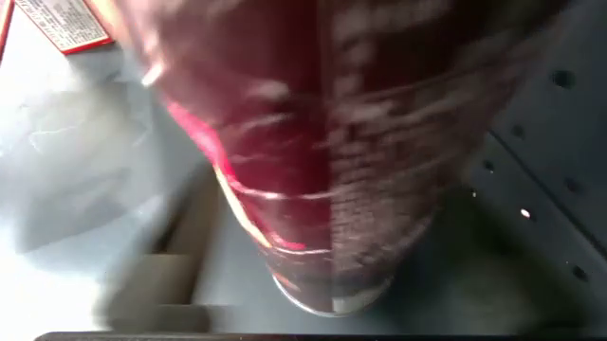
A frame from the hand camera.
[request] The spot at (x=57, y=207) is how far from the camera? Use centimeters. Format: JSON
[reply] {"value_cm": 20.8}
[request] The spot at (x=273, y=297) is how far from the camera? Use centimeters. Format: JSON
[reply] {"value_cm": 17.1}
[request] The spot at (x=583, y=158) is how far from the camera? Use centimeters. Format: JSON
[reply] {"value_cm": 9.9}
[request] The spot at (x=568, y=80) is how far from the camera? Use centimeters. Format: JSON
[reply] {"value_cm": 9.4}
